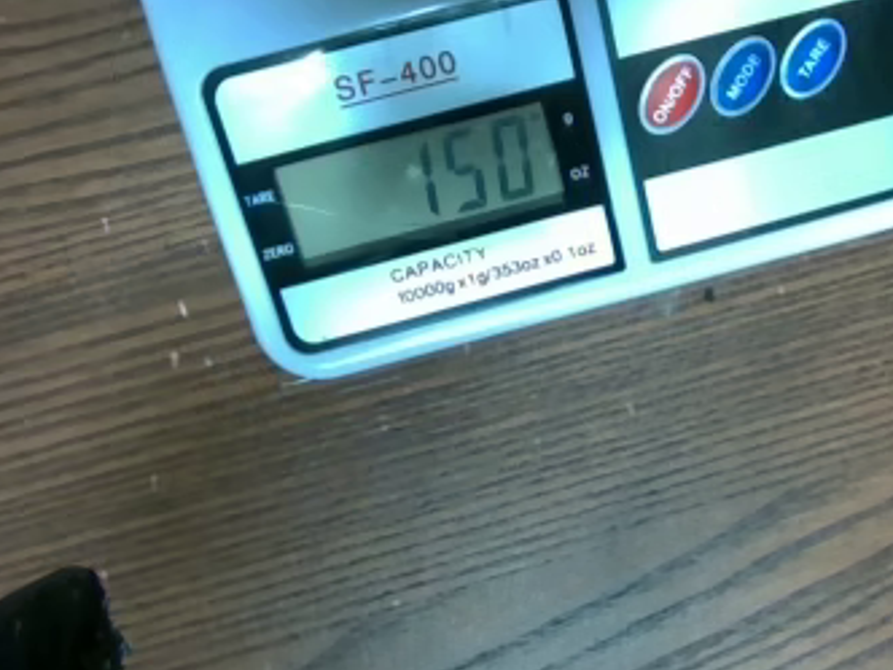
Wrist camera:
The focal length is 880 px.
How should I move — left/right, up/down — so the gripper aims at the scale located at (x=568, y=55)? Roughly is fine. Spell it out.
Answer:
Right by zero centimetres and up by four centimetres.
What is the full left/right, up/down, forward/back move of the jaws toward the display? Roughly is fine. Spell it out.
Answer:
Left by one centimetre, up by two centimetres and forward by nine centimetres.
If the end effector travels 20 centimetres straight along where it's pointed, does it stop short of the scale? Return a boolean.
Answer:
False
